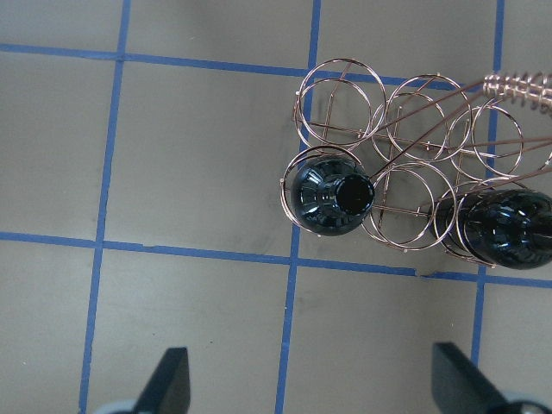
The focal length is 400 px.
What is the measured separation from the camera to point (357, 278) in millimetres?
500

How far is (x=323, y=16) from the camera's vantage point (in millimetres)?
507

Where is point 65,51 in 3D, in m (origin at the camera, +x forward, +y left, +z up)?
(0.505, 0.274, 0.195)

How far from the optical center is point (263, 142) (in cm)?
50.3

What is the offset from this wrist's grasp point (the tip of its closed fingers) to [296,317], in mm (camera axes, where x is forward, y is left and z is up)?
(339, -8, -82)

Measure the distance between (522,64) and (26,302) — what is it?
0.697m

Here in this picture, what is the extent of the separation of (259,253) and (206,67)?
0.244 meters

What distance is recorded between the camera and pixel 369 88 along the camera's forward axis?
0.506 metres

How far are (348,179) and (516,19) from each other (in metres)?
0.430

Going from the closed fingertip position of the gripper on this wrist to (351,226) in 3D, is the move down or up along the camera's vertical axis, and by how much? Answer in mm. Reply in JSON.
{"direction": "up", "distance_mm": 41}

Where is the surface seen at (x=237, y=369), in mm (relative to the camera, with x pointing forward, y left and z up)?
(497, 54, -206)

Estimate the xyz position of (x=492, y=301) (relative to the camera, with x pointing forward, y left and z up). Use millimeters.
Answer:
(499, -266, -122)

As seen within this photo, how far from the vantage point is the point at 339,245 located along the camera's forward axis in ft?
1.642

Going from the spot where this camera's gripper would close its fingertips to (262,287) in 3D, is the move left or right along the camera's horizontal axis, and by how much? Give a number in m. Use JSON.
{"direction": "left", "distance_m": 0.034}

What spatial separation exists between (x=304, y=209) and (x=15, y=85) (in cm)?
42.5

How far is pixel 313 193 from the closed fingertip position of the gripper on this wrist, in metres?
0.179

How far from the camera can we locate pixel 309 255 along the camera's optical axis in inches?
19.69

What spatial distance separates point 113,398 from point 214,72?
42.8cm

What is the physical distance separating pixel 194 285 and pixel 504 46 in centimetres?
49.8

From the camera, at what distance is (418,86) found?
0.506m

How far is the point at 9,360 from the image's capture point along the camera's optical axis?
1.628 feet

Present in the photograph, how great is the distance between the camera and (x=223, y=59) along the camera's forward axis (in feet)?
1.658
